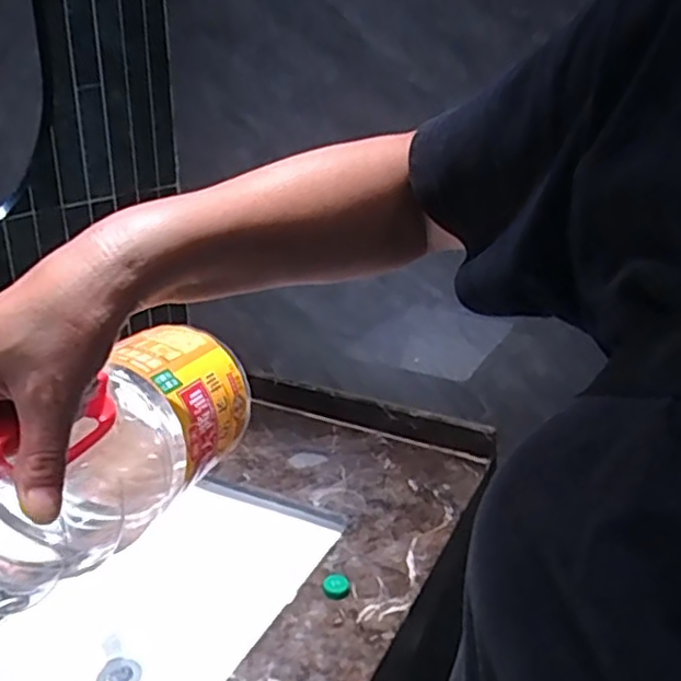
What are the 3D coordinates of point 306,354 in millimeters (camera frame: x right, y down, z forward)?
(-52, 21, 1024)

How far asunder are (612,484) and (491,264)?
15.2 centimetres

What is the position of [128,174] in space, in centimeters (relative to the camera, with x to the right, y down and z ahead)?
(-29.5, -23.1, 95.1)

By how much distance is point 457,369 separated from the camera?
94.9 cm

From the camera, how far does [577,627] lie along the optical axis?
0.695ft

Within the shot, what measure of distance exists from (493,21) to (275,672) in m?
0.701

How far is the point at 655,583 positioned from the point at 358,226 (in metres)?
0.250

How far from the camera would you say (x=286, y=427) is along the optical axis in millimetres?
1044

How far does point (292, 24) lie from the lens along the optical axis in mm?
843

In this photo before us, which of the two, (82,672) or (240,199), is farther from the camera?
(82,672)

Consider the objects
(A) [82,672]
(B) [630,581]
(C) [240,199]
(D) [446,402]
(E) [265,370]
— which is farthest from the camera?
(E) [265,370]

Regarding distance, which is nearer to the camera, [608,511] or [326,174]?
[608,511]

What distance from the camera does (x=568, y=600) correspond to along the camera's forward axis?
0.714ft

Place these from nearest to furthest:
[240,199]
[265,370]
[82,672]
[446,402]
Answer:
[240,199]
[82,672]
[446,402]
[265,370]

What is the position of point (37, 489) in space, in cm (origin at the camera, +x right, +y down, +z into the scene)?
(-13.4, 6.6, 30.2)

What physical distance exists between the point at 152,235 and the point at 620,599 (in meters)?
0.247

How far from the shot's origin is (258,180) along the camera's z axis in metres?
0.380

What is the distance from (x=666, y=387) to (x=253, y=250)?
21.6 cm

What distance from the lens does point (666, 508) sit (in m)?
0.199

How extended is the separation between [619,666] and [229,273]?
0.253m

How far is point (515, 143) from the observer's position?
322 millimetres

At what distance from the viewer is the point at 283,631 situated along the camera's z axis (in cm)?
68.9

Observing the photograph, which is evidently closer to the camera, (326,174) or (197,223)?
(197,223)
